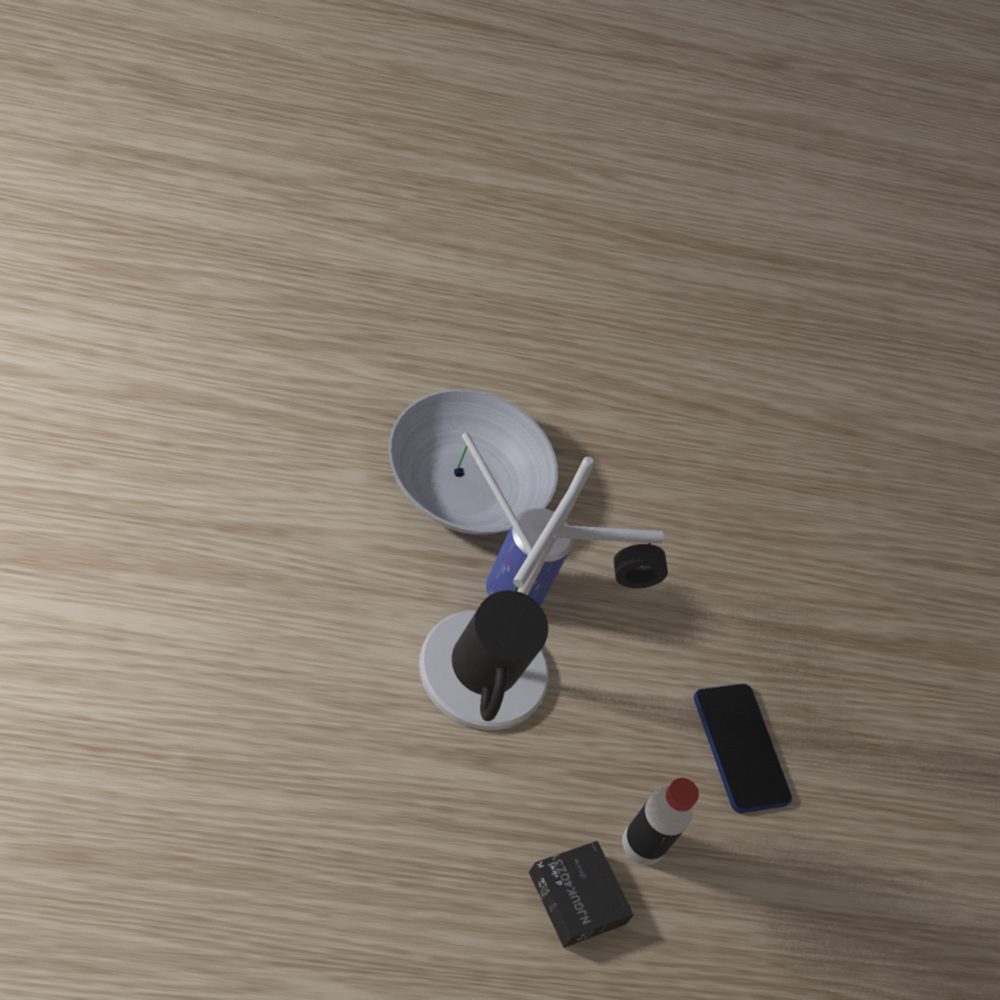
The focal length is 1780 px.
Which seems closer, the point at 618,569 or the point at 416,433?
the point at 618,569

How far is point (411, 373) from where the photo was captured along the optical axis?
6.853 feet

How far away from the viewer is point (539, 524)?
6.100ft

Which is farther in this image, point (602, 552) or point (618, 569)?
point (602, 552)

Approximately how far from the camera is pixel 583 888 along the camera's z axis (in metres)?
1.744

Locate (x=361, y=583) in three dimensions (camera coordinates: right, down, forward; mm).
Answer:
(-149, 90, 1909)

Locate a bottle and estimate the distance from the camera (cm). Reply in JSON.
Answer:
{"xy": [660, 822], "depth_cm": 173.4}

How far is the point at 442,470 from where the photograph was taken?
201.6 cm

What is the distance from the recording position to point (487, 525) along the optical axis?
1.977 metres

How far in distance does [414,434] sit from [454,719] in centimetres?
35.0

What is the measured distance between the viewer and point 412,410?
1.998m

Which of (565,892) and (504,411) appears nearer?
(565,892)

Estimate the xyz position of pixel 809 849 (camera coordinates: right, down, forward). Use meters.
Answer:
(0.324, 0.366, 1.864)

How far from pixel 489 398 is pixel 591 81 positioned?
0.647m

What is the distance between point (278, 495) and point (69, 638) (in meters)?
0.287

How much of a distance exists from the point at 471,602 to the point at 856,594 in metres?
0.468

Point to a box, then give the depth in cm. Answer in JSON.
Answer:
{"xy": [580, 893], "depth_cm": 174.0}

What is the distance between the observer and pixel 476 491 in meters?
2.011

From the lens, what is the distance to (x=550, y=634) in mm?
1933
